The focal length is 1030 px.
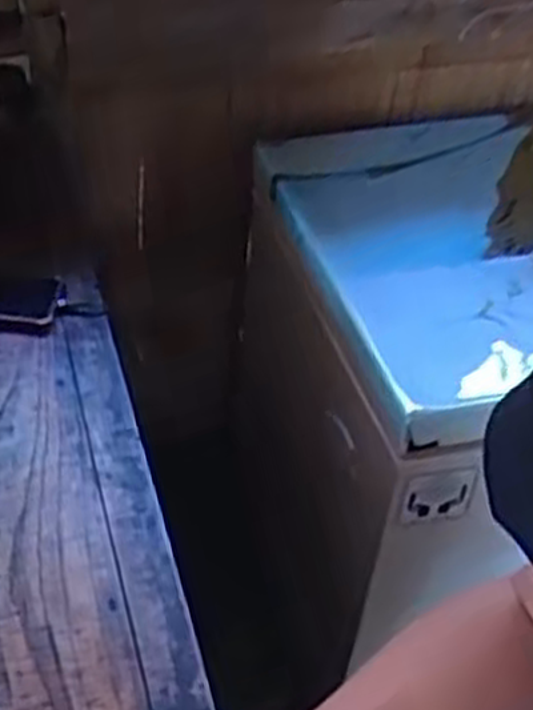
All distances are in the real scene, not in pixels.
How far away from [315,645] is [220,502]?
0.642 ft

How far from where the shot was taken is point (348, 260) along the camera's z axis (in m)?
1.155

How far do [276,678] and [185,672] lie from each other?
451 millimetres

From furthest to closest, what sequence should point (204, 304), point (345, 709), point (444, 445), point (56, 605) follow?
point (204, 304) > point (444, 445) > point (56, 605) > point (345, 709)

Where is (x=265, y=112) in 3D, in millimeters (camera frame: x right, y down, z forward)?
(-5, -299, 1356)

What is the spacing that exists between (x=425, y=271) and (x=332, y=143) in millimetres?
289

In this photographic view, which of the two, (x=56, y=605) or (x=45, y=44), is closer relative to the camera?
(x=56, y=605)

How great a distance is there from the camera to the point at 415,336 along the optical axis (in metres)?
1.041

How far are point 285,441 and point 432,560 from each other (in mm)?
221

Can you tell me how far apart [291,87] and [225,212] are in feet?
0.621

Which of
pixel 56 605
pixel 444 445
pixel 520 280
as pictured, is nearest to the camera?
pixel 56 605

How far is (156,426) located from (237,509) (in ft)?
0.446

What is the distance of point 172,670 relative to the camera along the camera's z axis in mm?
713

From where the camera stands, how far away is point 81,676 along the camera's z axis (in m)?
0.697

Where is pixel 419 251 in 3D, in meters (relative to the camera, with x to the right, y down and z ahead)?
(0.162, -0.109, 1.185)

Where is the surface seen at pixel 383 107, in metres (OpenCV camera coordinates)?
(0.146, -0.316, 1.432)

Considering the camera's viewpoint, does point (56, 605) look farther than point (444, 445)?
No

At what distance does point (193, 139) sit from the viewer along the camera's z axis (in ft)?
4.397

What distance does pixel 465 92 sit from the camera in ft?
4.769

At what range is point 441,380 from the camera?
3.349 feet

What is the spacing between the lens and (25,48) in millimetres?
1168

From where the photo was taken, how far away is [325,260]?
45.51 inches

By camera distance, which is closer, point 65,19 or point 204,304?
point 65,19
